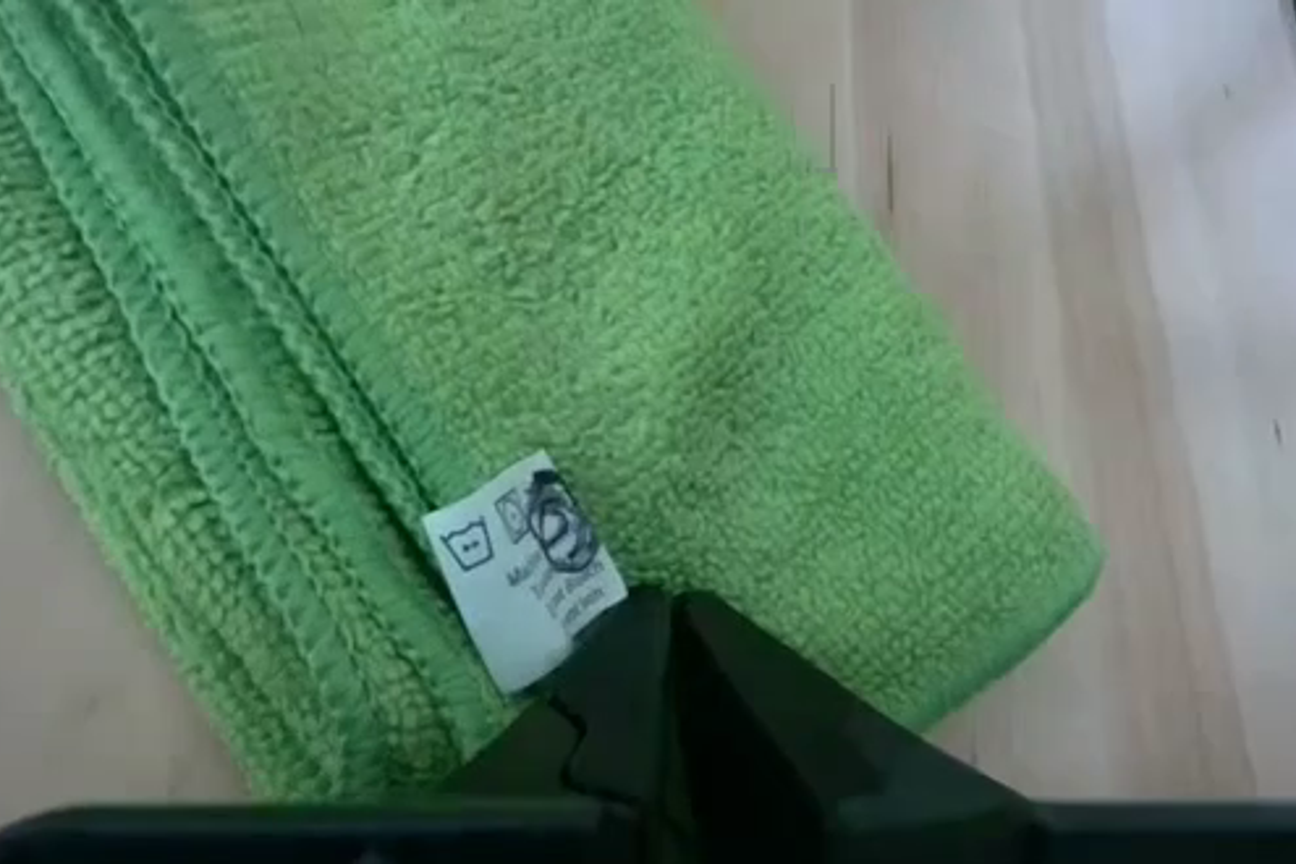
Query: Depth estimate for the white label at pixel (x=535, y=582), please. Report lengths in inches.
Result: 3.2
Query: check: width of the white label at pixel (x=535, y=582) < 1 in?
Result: yes
